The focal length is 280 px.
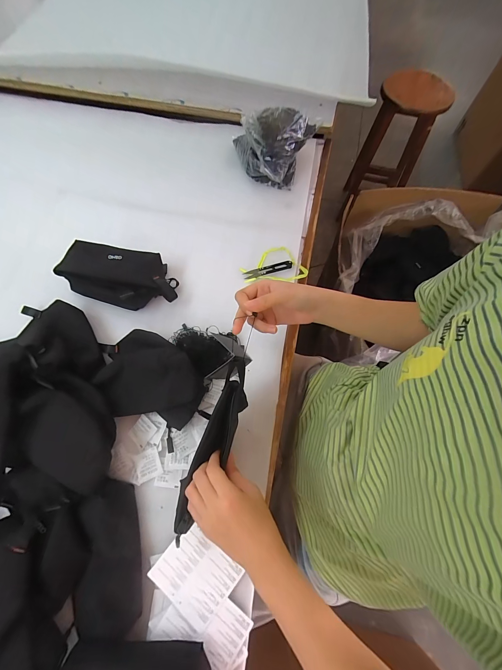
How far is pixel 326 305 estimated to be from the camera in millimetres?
374

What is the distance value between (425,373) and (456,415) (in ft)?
0.152

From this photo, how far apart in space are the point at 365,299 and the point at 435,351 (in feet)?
0.505

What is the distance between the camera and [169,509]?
410 mm

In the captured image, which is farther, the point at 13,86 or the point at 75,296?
the point at 13,86

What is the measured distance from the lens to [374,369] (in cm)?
49.8

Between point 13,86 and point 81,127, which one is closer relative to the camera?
point 81,127

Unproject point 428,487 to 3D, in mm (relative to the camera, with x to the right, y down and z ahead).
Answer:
(159, 136, 247)

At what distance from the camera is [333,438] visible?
0.390m

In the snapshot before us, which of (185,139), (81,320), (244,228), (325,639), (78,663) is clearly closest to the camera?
(325,639)

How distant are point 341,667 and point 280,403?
29.6 cm

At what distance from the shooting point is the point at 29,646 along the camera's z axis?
1.006 feet

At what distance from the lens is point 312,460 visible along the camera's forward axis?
0.423m

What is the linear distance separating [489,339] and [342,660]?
31.9cm

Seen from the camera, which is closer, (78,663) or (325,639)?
(325,639)

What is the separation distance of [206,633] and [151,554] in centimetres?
11.8

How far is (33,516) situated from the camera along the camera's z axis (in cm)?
36.8

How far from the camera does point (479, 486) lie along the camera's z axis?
0.686ft

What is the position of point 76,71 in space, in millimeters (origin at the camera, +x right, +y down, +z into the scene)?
(-475, -717, 749)

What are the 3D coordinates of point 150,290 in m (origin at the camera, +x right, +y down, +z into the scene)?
(-0.185, -0.082, 0.505)

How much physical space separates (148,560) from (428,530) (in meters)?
0.363

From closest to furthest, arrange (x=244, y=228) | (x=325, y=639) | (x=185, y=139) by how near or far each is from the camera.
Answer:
(x=325, y=639) → (x=244, y=228) → (x=185, y=139)

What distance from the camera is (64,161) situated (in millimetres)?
640
